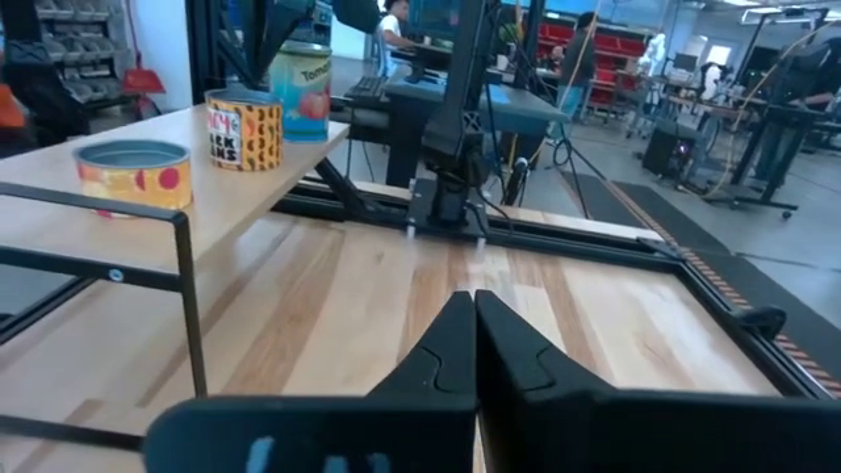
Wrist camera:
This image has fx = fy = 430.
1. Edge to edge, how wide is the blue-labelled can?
0.060 m
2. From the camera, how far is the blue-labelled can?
0.436 m
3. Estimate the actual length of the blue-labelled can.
0.099 m
